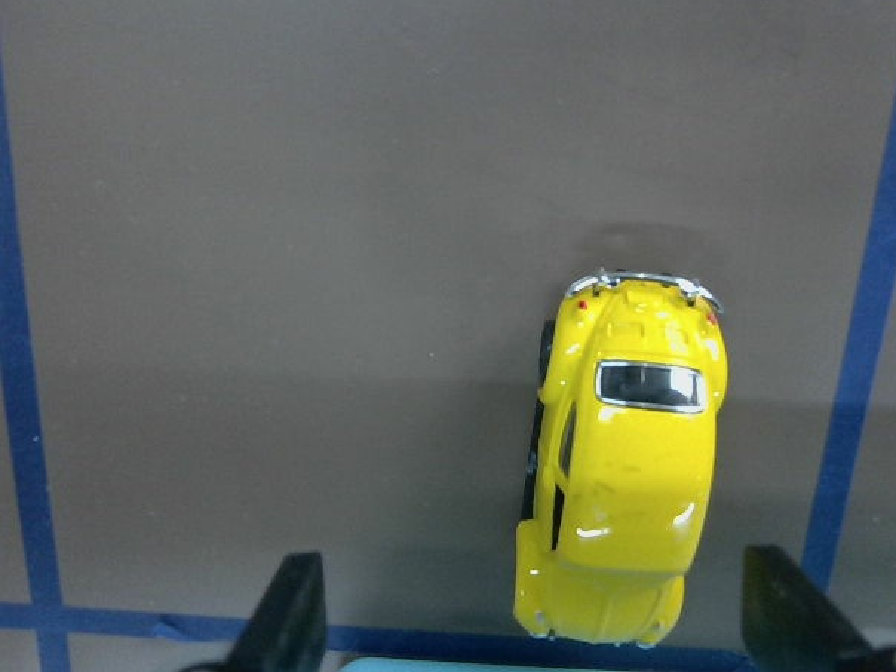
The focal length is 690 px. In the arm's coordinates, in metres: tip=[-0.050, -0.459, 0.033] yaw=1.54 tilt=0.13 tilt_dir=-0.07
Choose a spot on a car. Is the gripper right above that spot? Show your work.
Car: at (634, 364)
Where the gripper would land: (520, 488)
Gap right in the picture: about 0.026 m
Gap up in the picture: about 0.044 m
Picture right, in the arm's axes = (cos(yaw), sin(yaw)) = (cos(1.54), sin(1.54)) = (0.031, 1.000)
Picture up, in the arm's axes = (-sin(yaw), cos(yaw)) = (-1.000, 0.031)
Move = gap right * picture right + gap up * picture up = 0.026 * (0.031, 1.000) + 0.044 * (-1.000, 0.031) = (-0.043, 0.027) m
Goal = tip + move = (-0.050, -0.459) + (-0.043, 0.027) = (-0.093, -0.432) m
Distance to move = sqrt((-0.043)^2 + 0.027^2) = 0.051 m
Lined up (within 0.02 m)? 0.051 >= 0.02, so no
